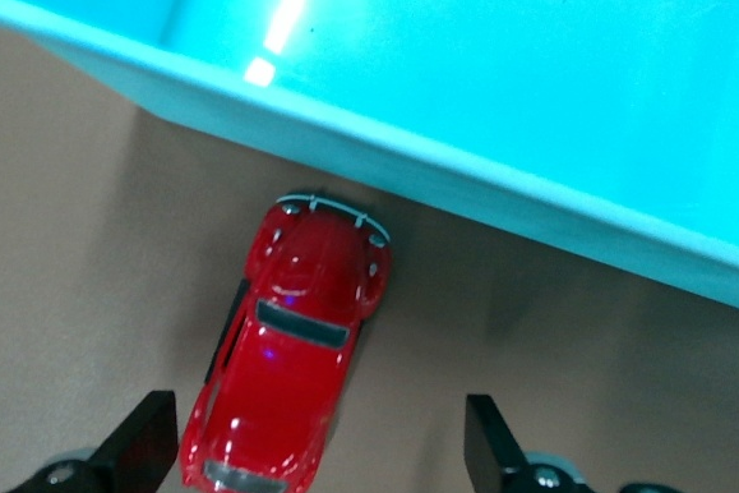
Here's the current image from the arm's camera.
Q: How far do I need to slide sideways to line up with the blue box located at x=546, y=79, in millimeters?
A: 88 mm right
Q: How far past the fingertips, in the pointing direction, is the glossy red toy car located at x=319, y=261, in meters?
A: roughly 0.006 m
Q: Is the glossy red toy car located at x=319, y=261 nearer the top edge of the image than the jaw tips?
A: yes
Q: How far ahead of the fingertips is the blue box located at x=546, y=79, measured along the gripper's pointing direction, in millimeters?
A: roughly 49 mm
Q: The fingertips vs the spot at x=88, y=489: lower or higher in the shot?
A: higher
